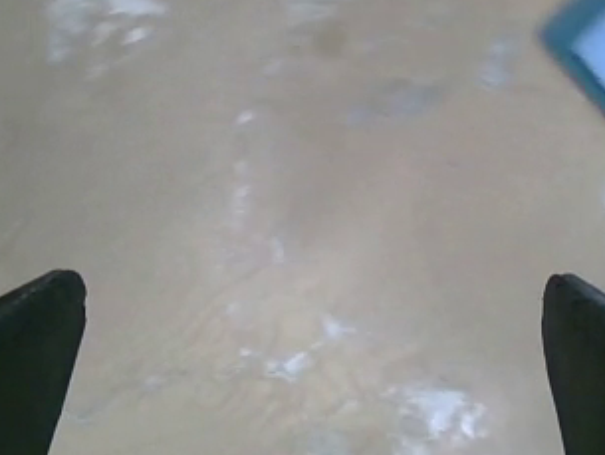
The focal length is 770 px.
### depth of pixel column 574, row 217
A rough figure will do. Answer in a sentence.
In camera coordinates, pixel column 574, row 217 has a depth of 29 centimetres.

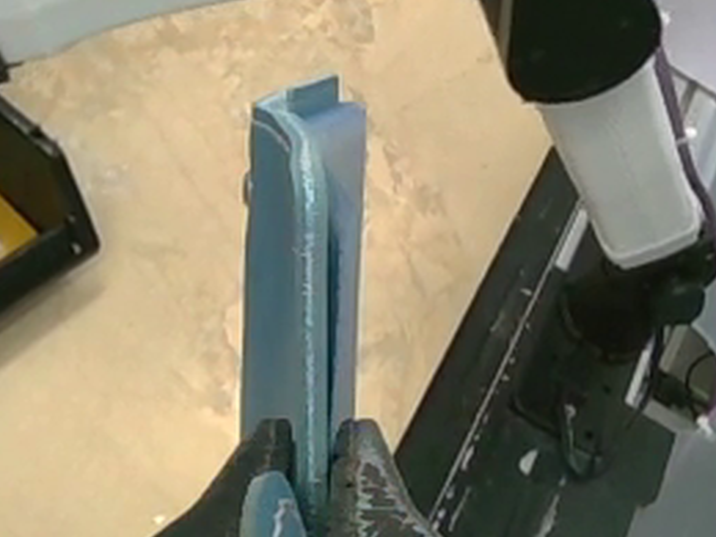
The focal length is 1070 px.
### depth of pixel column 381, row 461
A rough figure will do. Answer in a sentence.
In camera coordinates, pixel column 381, row 461 has a depth of 12 centimetres.

